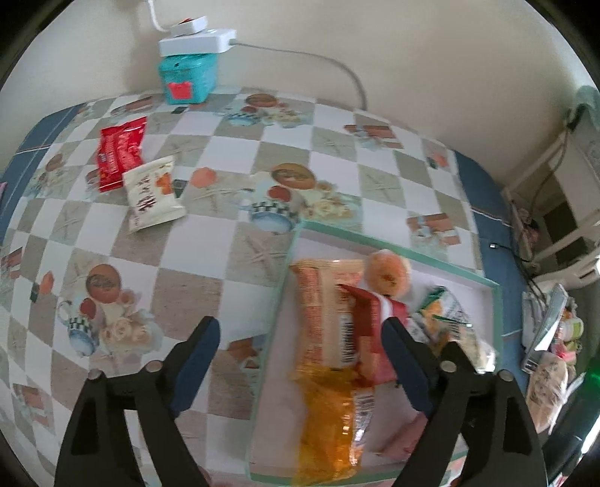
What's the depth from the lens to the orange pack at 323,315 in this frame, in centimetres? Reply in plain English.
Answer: The range from the camera to the orange pack at 323,315 is 16.3 cm.
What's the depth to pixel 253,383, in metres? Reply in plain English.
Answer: Pixel 253,383 lies at roughly 0.171 m from the camera.
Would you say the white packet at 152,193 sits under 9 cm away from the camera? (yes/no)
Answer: no
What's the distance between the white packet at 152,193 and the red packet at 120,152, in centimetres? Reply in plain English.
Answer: The distance of the white packet at 152,193 from the red packet at 120,152 is about 7.9 cm.
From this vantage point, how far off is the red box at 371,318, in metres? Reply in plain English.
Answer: Seen from the camera, the red box at 371,318 lies at a depth of 0.147 m.
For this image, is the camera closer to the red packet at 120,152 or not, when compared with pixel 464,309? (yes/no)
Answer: yes
